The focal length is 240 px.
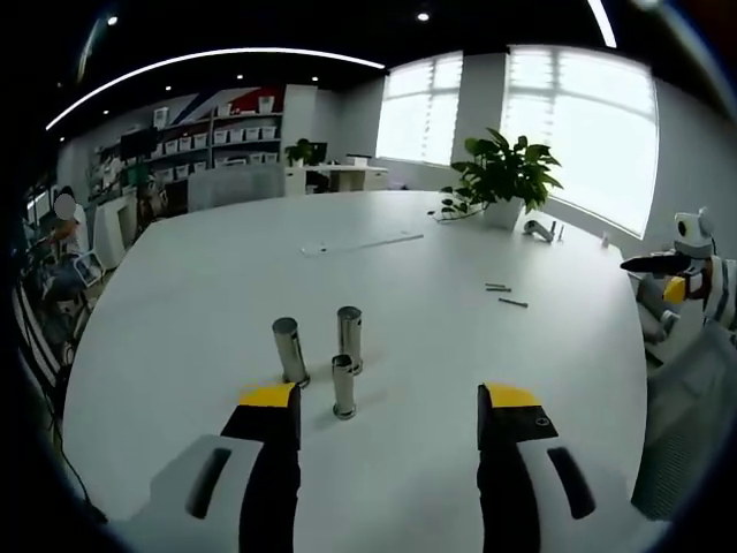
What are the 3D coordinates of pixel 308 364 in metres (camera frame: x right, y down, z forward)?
(-0.072, 0.078, 0.212)

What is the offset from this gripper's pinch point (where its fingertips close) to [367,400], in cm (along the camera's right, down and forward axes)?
(-1.8, 4.1, 7.0)

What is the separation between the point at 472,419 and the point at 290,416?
160 mm

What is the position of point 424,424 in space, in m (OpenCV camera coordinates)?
(0.032, 0.114, 0.169)

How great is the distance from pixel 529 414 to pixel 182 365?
0.921 feet

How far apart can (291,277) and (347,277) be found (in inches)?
3.34

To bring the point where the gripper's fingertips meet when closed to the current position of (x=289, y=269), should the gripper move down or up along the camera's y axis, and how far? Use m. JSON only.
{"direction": "up", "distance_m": 0.078}

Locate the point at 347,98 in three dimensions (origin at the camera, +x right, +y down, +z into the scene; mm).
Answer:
(-850, -4127, 4332)

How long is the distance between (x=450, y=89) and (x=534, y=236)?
3.001 metres

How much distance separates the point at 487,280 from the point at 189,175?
3.555 ft

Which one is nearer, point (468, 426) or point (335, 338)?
point (468, 426)

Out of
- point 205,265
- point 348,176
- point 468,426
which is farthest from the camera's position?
point 348,176

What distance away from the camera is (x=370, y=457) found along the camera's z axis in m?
0.140

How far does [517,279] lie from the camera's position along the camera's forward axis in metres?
0.429

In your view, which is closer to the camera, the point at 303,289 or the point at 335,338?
the point at 335,338

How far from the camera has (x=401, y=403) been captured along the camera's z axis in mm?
186

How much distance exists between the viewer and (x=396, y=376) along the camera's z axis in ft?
0.698

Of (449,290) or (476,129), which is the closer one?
(449,290)

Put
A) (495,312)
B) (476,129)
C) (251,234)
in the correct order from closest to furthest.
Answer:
(495,312), (251,234), (476,129)

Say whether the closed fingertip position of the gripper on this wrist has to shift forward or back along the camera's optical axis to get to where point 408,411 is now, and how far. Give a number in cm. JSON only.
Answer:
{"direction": "forward", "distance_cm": 6.4}

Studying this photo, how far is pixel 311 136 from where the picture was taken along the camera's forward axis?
4.496 meters

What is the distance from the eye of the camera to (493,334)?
0.905 ft

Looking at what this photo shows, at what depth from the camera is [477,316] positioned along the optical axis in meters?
0.309

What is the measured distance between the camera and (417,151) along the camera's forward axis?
327.8 cm

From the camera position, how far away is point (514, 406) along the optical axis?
0.081 metres

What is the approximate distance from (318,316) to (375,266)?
0.160 metres

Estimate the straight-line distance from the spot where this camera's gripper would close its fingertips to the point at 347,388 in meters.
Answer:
0.048
